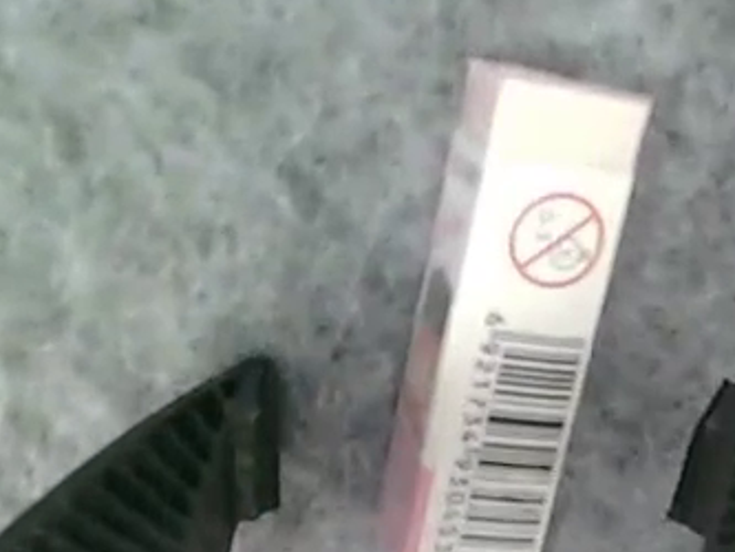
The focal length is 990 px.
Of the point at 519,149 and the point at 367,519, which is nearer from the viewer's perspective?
the point at 519,149

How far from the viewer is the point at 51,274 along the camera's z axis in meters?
0.109

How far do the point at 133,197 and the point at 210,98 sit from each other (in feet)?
0.046

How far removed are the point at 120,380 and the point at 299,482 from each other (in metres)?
0.025

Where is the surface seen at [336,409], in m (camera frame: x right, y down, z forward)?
(-0.004, 0.016, 0.118)

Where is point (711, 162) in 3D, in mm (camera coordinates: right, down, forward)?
(40, -13, 117)

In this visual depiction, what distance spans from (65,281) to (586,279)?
57 mm

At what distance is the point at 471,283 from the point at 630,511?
0.144ft

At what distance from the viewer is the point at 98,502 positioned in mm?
99

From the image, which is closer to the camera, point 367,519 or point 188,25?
point 188,25

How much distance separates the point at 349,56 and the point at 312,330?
1.24 inches

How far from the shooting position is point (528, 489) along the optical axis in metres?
0.112

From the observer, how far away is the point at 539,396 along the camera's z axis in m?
0.109

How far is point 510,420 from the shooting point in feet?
0.359

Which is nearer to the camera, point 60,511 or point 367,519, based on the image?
point 60,511

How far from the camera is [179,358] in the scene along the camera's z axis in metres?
0.113

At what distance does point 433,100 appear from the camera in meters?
0.110

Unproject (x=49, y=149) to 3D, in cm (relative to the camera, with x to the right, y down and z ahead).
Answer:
(-3.4, -1.3, 10.5)

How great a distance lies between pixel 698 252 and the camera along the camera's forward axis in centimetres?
12.0

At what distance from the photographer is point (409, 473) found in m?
0.114
